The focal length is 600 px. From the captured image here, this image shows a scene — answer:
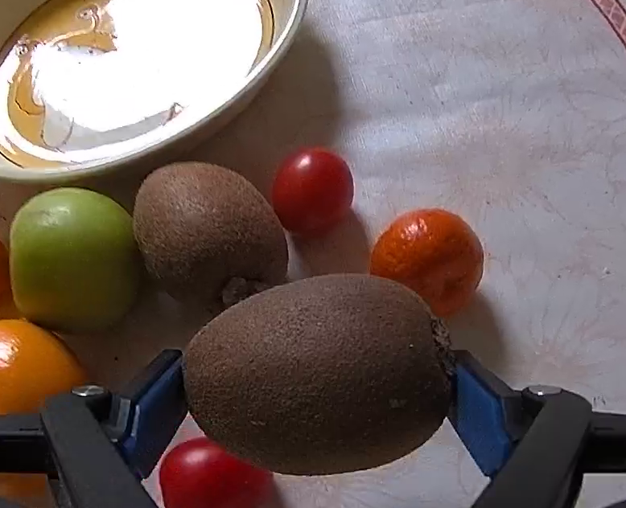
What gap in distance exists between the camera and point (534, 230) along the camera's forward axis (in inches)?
8.93

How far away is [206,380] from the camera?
0.123 m

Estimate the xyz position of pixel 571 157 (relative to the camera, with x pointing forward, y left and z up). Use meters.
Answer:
(0.241, -0.112, 0.041)

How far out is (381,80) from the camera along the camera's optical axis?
269mm

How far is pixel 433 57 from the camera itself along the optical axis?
274 mm

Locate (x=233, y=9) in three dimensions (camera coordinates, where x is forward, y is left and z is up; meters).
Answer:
(0.291, 0.041, 0.126)

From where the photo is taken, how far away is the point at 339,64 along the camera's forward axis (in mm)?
276

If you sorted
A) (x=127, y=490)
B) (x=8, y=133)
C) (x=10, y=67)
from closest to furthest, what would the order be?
(x=127, y=490) < (x=8, y=133) < (x=10, y=67)

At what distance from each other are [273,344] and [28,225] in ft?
0.394

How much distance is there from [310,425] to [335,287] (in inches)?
1.18

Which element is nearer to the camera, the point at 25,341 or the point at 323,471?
the point at 323,471

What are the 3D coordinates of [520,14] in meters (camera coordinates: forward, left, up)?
(0.285, -0.109, 0.125)

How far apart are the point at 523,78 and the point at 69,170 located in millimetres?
206

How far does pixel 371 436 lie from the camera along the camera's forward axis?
118 millimetres

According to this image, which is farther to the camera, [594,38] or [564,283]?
[594,38]

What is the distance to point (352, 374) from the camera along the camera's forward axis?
0.382 feet

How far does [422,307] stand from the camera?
0.433 ft

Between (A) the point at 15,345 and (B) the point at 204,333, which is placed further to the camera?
(A) the point at 15,345

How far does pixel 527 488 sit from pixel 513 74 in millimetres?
238

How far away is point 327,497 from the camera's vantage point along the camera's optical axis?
0.188 metres

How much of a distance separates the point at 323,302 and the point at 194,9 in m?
0.230

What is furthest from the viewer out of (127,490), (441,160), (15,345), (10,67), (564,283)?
(10,67)
